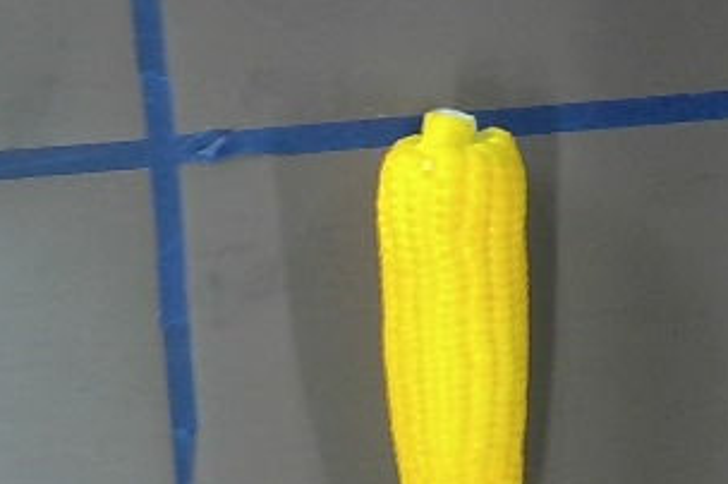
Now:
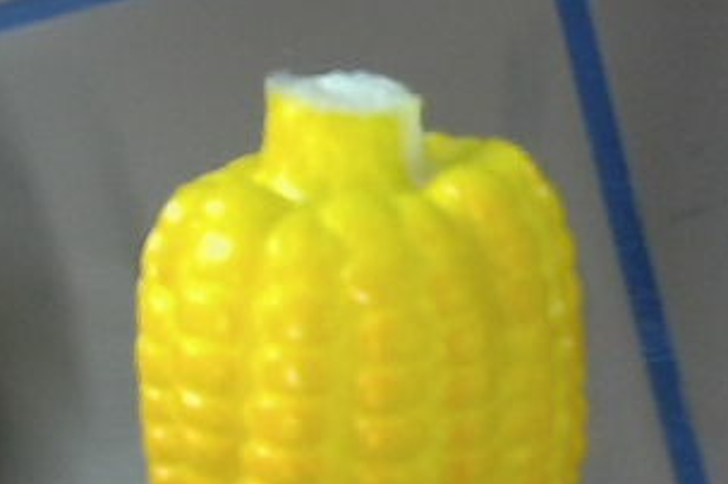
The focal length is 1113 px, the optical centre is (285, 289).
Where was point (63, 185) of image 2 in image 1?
out of view
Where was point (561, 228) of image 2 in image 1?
moved
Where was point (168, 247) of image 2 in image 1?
moved
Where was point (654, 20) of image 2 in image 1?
out of view
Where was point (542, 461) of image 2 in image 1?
moved
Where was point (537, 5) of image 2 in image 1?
out of view
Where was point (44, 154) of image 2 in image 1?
out of view
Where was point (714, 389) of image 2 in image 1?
out of view
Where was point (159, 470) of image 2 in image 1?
moved
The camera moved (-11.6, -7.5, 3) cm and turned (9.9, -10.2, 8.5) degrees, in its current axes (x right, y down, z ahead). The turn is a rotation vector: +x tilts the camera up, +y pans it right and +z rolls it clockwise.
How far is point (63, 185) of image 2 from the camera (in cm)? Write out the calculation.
Match in image 1: out of view, so can't triangulate
Estimated depth ~ 37.2 cm
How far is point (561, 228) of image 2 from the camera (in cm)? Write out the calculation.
Match in image 1: it moved, so can't triangulate
Estimated depth ~ 10.5 cm
